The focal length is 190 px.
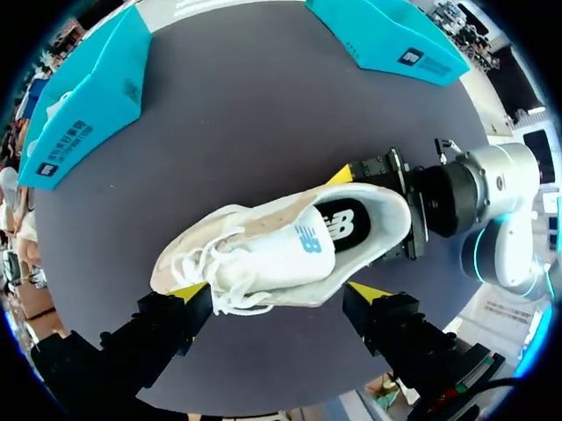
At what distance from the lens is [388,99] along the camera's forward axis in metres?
0.258

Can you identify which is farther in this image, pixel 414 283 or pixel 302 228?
pixel 414 283

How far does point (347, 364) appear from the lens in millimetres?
247

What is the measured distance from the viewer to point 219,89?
0.748 feet

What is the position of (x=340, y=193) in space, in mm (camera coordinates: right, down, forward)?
(55, -19, 160)

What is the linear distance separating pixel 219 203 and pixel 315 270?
0.147 metres

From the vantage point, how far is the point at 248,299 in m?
0.143

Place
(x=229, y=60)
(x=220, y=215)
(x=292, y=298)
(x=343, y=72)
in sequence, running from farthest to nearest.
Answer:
(x=343, y=72) → (x=229, y=60) → (x=220, y=215) → (x=292, y=298)

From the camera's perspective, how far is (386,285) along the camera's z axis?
0.253 metres

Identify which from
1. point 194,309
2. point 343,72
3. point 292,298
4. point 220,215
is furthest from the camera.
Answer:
point 343,72

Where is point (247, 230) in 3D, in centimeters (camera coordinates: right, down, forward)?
(-2.5, 1.2, 14.2)

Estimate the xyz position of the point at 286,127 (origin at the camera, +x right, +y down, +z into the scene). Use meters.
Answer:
(0.010, -0.121, 0.238)

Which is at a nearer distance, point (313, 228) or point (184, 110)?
point (313, 228)

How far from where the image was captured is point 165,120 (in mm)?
220

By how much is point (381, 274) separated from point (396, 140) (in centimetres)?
22.8

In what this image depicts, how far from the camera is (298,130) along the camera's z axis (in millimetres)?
240

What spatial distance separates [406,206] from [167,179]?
0.281m

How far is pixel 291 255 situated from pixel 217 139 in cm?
18.5

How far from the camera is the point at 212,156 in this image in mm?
228

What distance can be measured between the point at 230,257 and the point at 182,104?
0.245 metres

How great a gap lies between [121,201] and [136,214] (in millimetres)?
41

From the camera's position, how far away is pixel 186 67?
22.0 centimetres

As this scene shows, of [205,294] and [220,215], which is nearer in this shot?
[205,294]
